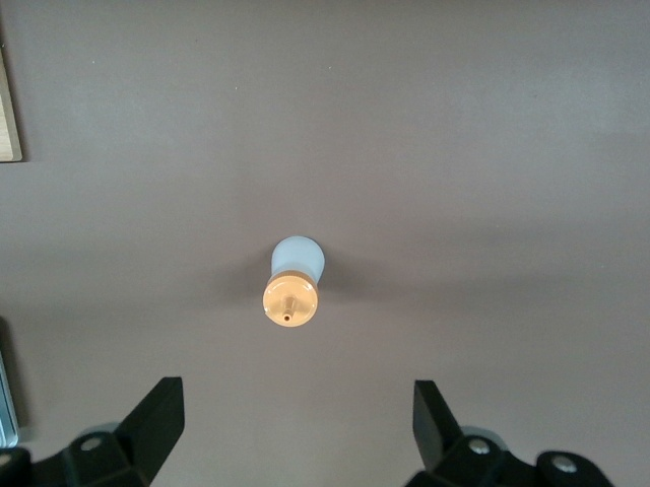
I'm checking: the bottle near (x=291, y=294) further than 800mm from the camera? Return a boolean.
false

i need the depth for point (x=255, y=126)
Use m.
Its depth is about 0.496m.

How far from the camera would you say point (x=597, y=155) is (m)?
The depth is 0.513m.

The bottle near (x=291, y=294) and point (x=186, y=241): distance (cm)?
The distance is about 22.0cm.

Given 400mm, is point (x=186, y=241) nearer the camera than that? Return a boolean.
false

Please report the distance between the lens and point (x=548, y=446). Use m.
Point (x=548, y=446) sits about 0.606m away.

